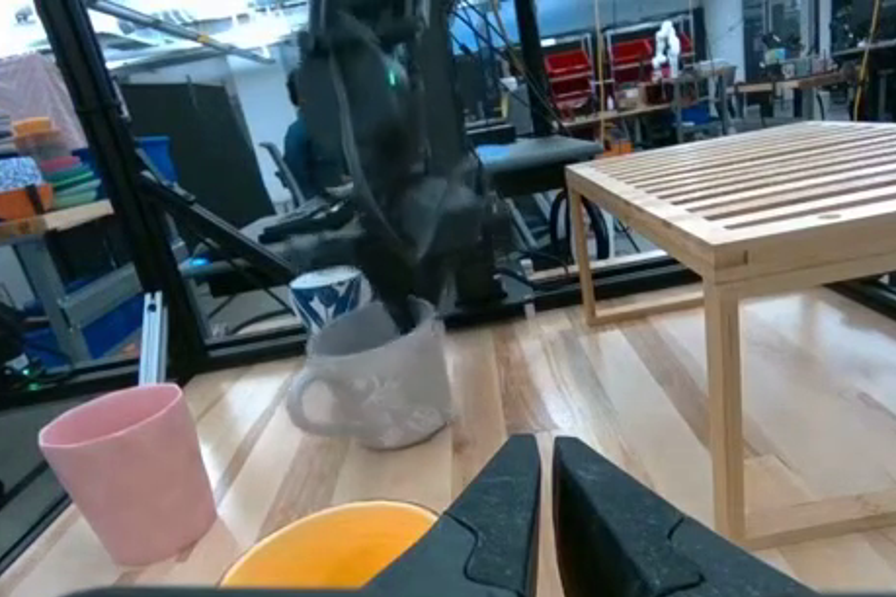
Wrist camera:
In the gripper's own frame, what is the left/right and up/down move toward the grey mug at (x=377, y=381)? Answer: Left 9.0 centimeters; down 13.0 centimeters.
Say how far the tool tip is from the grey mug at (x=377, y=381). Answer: 37.8 centimeters.
